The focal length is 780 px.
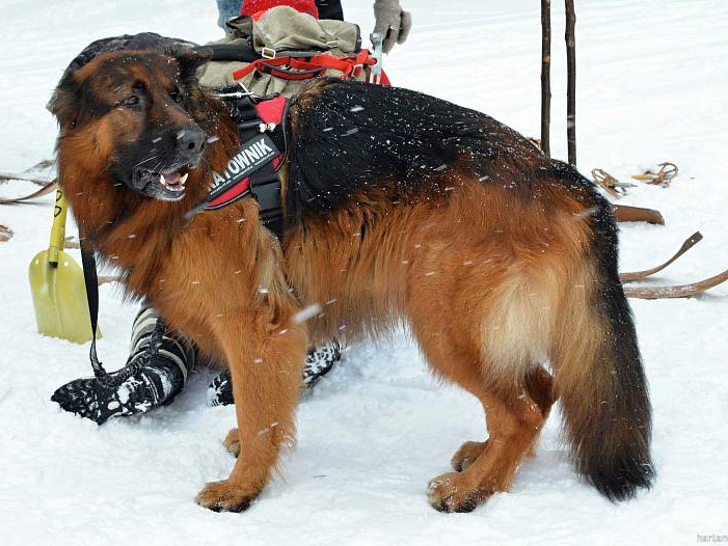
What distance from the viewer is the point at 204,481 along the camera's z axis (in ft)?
10.2

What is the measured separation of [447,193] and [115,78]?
1255mm

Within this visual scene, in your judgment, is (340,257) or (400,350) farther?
(400,350)

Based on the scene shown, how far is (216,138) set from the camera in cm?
299

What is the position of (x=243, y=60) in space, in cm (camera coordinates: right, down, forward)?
(-66, -117, 429)

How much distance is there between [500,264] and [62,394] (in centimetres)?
199

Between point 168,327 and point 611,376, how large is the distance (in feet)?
6.09

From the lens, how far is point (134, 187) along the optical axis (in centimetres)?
282

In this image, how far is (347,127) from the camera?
3.08 m

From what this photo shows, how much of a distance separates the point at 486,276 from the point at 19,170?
5.98m

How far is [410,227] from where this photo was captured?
2.94 meters

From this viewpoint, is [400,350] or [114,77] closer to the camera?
[114,77]

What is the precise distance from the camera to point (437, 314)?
2886mm

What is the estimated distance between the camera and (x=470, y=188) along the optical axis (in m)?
2.89

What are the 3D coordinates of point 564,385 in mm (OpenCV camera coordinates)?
(739, 416, 2856)

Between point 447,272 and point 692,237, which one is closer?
point 447,272

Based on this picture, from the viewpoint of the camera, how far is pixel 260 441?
3.00 m

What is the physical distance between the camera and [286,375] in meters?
3.01

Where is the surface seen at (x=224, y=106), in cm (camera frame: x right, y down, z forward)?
(-56, -67, 311)

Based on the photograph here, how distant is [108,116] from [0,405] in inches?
60.1

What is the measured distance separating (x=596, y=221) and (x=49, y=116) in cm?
744
